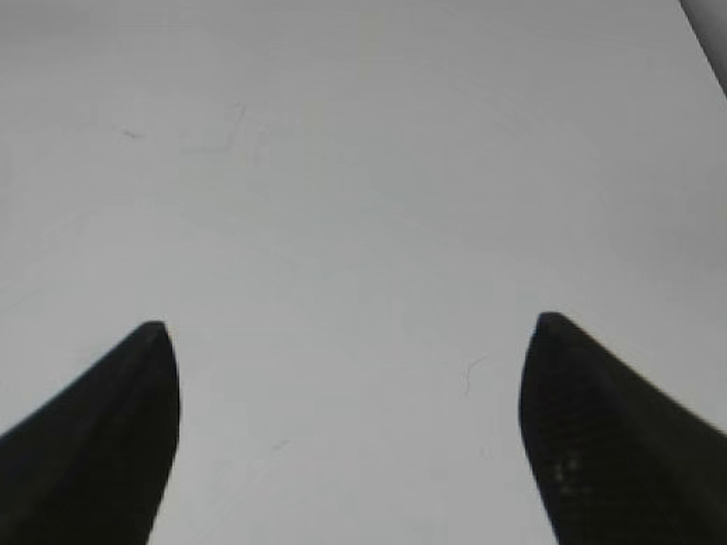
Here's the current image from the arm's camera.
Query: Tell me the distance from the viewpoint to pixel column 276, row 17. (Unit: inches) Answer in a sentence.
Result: Pixel column 276, row 17 has a depth from the camera of 20.0 inches.
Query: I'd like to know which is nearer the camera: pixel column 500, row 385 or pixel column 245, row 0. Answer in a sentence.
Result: Depth-wise, of pixel column 500, row 385 and pixel column 245, row 0, the nearer is pixel column 500, row 385.
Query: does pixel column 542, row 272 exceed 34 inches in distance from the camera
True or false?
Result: false
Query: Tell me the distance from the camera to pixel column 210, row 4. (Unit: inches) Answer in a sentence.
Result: From the viewpoint of this photo, pixel column 210, row 4 is 20.2 inches away.
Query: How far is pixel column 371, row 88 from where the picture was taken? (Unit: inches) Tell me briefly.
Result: The depth of pixel column 371, row 88 is 18.4 inches.
